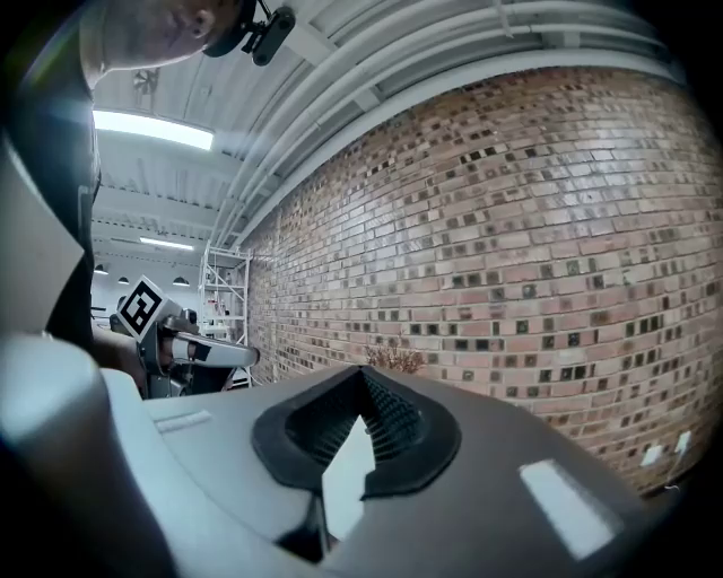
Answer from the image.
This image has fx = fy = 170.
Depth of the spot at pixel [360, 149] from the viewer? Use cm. Looks like 101.9 cm.
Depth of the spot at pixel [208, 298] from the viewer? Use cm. Looks like 184.8 cm.
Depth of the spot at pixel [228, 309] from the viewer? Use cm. Looks like 262.9 cm.
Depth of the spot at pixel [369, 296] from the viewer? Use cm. Looks like 86.5 cm.
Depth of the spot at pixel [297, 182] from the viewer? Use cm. Looks like 153.7 cm.
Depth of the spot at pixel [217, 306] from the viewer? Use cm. Looks like 195.9 cm.
